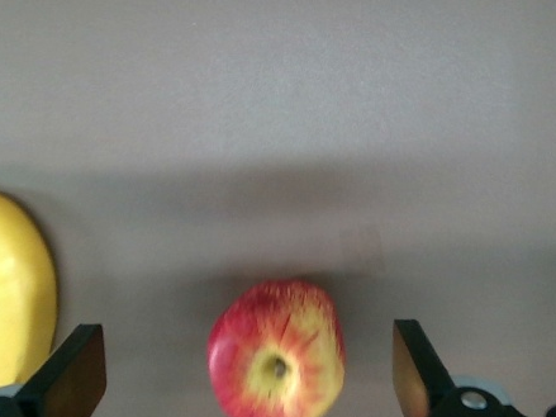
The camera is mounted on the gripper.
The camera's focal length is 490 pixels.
Which horizontal direction does the long curved yellow banana take toward the apple in this image, right or left?
A: right
B: left
A
Would the gripper's fingertips be short of the long curved yellow banana after a 0.2 m push forward?
A: Yes
B: No
B
